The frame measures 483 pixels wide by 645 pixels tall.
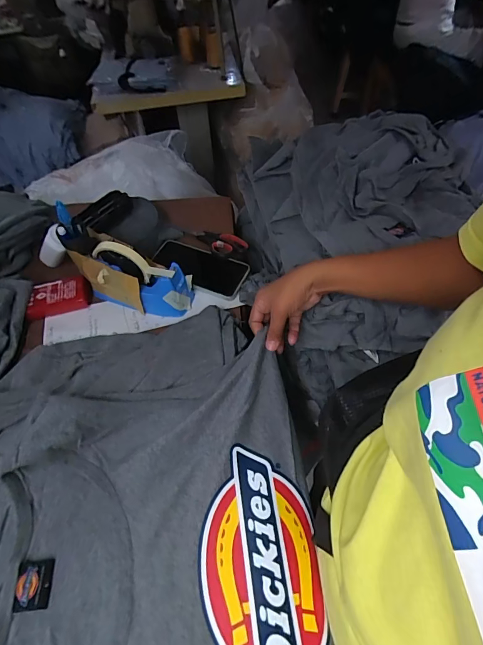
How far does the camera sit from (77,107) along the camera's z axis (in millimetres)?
1720

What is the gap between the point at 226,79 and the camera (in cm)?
128.3

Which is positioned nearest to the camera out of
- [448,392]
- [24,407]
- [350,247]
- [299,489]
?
[448,392]

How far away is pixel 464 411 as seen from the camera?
7.03 inches

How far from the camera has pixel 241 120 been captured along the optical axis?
1241 millimetres

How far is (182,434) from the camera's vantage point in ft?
1.42

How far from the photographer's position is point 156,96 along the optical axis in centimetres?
118.9

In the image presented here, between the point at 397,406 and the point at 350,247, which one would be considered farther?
the point at 350,247

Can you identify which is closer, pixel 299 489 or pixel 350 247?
pixel 299 489

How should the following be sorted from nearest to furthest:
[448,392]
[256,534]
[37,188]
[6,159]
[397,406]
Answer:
[448,392]
[397,406]
[256,534]
[37,188]
[6,159]

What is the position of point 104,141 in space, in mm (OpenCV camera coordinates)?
(-656, -865, 1726)

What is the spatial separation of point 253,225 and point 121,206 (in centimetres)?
24.8

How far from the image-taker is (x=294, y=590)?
1.163ft

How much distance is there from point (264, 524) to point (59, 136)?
1.80m

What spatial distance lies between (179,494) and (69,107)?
190.5 cm

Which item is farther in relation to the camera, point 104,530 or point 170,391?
point 170,391

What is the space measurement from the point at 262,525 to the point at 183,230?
1.645ft

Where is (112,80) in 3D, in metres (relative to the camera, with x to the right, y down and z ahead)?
(-0.446, -0.839, 1.254)

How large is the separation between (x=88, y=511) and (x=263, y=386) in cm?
24.3

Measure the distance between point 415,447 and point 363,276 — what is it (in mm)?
270

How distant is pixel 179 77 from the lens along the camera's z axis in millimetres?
1246

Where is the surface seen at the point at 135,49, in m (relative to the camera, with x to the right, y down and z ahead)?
(-0.382, -0.983, 1.301)

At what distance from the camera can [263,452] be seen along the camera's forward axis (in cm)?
42.5
